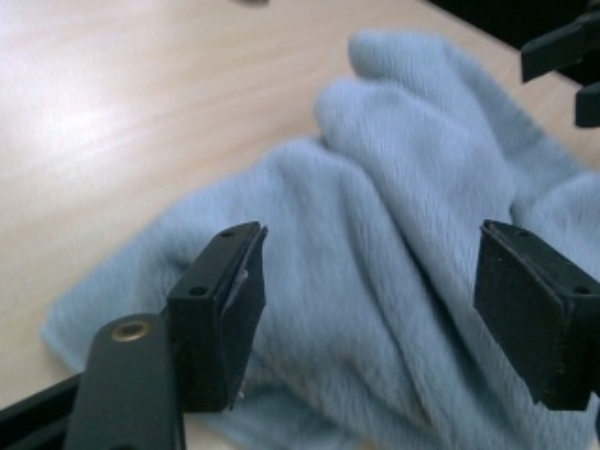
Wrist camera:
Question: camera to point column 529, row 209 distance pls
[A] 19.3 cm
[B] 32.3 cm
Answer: A

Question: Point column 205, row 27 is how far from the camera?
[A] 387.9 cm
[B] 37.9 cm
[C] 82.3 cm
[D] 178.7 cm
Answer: B

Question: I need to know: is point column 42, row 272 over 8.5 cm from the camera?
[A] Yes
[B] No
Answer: A

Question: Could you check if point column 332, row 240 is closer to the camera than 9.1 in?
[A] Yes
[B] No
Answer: A

